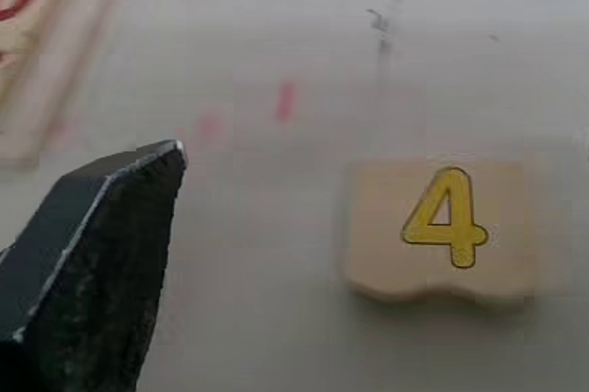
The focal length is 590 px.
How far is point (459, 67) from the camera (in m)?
0.13
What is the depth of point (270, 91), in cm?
13.6
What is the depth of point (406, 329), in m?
0.10
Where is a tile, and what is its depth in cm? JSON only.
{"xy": [436, 229], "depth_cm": 11.0}
